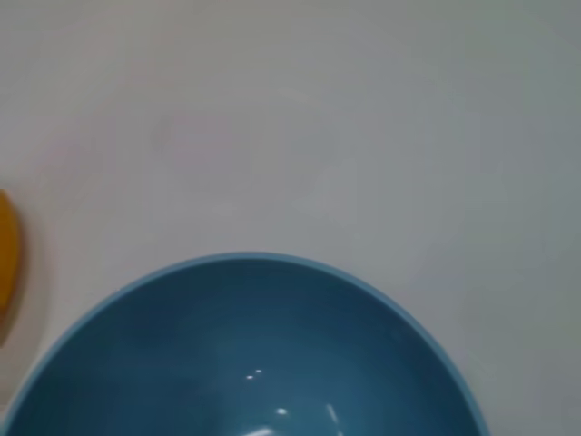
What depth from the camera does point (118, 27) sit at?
0.383m

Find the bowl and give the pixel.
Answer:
(244, 354)

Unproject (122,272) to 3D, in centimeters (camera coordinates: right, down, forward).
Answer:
(-8.6, 2.7, 27.3)

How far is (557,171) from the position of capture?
0.300m

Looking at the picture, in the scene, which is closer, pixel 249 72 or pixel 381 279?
pixel 381 279

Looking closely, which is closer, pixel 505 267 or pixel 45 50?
pixel 505 267

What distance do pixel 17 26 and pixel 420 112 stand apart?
11.19 inches

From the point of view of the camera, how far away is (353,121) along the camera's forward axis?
1.068 feet

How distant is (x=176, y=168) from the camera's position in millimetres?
310

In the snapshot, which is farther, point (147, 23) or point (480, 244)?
point (147, 23)

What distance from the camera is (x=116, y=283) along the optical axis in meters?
0.270

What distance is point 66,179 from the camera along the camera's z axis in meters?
0.308

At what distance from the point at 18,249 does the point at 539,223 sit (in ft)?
0.865

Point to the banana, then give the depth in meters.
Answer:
(8, 264), 0.268 meters

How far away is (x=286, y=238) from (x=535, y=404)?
13.4cm

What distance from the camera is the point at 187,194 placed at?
0.983 feet

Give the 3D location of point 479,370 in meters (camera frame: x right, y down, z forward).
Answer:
(0.079, 0.065, 0.240)

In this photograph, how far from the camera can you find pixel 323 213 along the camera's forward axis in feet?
0.950

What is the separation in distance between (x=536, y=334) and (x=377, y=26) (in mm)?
228
